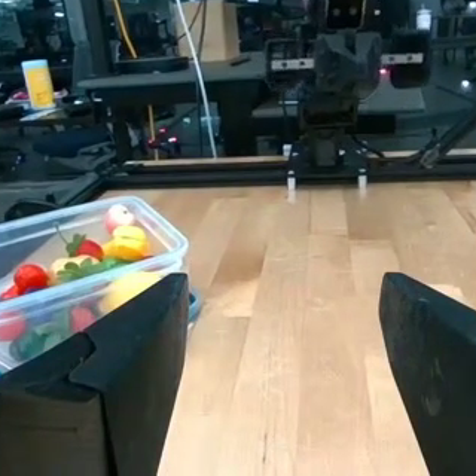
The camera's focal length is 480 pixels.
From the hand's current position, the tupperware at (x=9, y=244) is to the left.
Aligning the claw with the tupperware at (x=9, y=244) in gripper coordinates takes 23.3 cm to the left and 12.8 cm down.
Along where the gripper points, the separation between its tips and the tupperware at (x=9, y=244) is 31.9 cm.
